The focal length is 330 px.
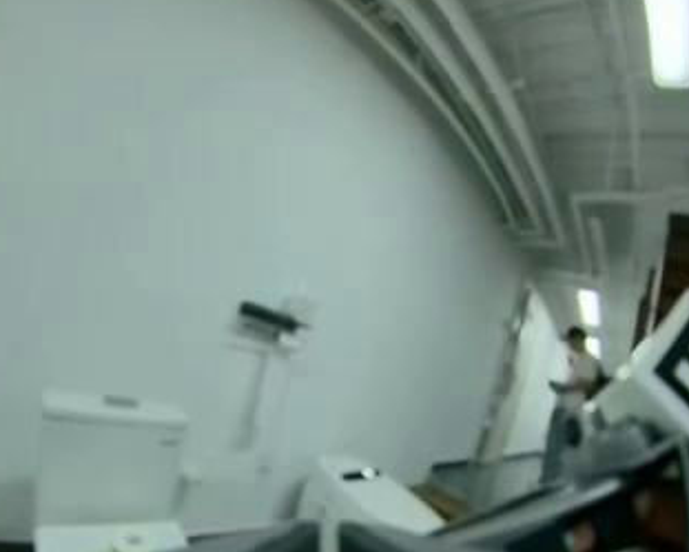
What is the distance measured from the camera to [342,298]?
1.545 meters

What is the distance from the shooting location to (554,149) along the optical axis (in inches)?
85.64

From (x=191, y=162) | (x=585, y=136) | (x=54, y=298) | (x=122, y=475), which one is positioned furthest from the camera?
(x=585, y=136)

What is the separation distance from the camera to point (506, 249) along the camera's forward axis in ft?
9.177

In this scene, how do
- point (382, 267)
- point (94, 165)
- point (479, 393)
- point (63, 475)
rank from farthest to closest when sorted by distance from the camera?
1. point (479, 393)
2. point (382, 267)
3. point (94, 165)
4. point (63, 475)

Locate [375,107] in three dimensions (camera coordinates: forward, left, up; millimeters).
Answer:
(1686, -158, 858)

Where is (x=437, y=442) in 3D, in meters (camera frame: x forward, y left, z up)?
(2.211, -0.707, -1.199)

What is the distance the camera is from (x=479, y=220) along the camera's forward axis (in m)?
2.437

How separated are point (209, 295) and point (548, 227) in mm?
2623

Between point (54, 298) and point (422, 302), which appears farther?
point (422, 302)

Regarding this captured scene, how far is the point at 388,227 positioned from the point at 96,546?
5.628 feet

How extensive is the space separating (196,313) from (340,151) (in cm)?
94.5

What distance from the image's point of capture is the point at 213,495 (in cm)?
108.9

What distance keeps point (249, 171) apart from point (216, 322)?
0.570 meters

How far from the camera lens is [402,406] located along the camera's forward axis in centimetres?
188.6

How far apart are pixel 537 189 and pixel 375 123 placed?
1.445 meters

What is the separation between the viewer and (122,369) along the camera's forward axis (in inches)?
36.22

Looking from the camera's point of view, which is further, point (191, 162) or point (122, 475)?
point (191, 162)

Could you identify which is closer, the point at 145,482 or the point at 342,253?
the point at 145,482

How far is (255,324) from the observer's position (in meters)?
1.250

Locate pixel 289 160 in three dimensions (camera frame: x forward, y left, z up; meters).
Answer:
(1.352, 0.217, 0.468)

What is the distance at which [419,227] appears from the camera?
6.337ft

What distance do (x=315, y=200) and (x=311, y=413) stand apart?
37.17 inches
